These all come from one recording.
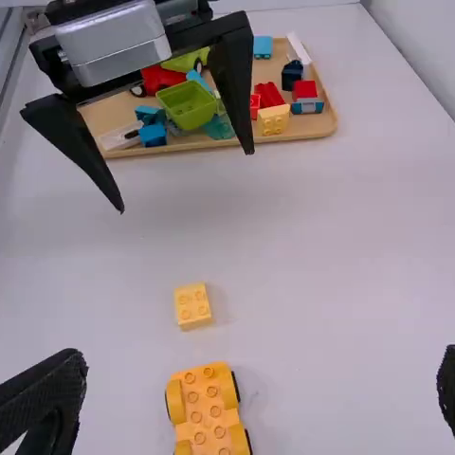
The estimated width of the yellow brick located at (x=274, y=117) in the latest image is 4.6 cm.
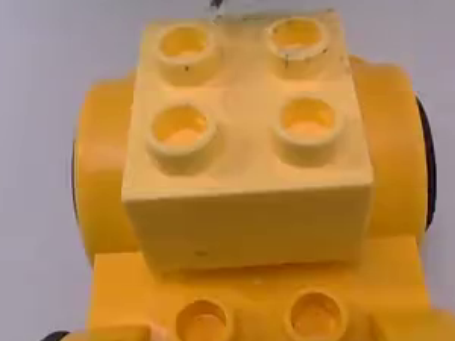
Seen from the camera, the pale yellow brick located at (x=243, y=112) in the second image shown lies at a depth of 8.4 cm.
